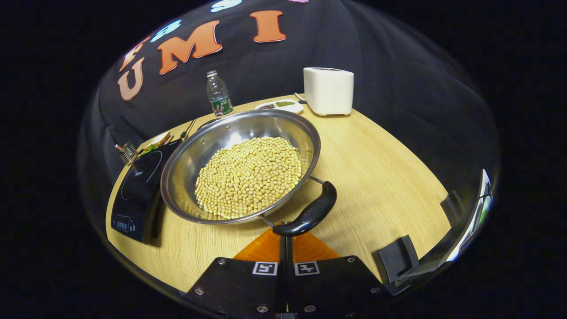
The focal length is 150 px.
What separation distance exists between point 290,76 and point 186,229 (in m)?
0.75

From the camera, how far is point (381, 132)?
291mm

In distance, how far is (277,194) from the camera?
0.18m

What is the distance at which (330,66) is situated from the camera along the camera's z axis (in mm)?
544

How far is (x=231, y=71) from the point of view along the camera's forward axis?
490 mm

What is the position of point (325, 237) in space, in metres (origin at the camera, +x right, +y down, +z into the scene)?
(0.048, 0.099, 0.140)

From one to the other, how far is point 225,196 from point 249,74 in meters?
0.63

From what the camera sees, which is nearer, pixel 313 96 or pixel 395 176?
pixel 395 176

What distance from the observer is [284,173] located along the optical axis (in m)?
0.21

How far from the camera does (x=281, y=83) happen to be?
592 millimetres

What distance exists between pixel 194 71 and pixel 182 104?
0.20 m

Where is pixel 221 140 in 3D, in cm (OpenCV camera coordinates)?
(-13.2, -5.3, 27.5)

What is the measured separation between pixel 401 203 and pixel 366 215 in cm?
6.9

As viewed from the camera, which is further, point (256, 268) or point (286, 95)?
point (286, 95)

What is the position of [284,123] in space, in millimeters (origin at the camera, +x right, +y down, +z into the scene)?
(0, -84, 256)

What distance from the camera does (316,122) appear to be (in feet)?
1.16

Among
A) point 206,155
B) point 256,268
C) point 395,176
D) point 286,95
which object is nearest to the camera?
point 256,268

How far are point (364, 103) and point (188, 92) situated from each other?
0.95 metres

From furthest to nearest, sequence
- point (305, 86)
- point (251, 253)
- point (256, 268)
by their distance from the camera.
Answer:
point (305, 86), point (251, 253), point (256, 268)

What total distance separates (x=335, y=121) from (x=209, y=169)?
329 millimetres

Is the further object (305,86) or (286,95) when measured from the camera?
(286,95)

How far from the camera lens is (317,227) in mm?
154

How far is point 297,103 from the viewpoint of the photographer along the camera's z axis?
447mm
